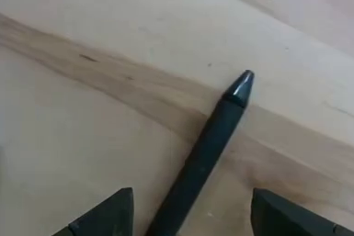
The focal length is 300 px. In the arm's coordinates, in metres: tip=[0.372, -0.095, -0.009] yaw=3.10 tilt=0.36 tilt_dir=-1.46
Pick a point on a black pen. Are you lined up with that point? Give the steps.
Black pen: at (189, 187)
Where the gripper would land: (198, 202)
Offset right in the picture ≈ -0.003 m
Offset up in the picture ≈ 0.006 m
Picture right, in the arm's axes = (cos(yaw), sin(yaw)) = (cos(3.10), sin(3.10)) = (-0.999, 0.042)
Picture up, in the arm's axes = (-sin(yaw), cos(yaw)) = (-0.042, -0.999)
Move = offset right × picture right + offset up × picture up = -0.003 × (-0.999, 0.042) + 0.006 × (-0.042, -0.999) = (0.003, -0.006) m
Goal = tip + move = (0.372, -0.095) + (0.003, -0.006) = (0.375, -0.101) m
Distance to move = √(0.003² + (-0.006)²) = 0.007 m
Lined up (within 0.02 m)? 0.007 < 0.02, so yes
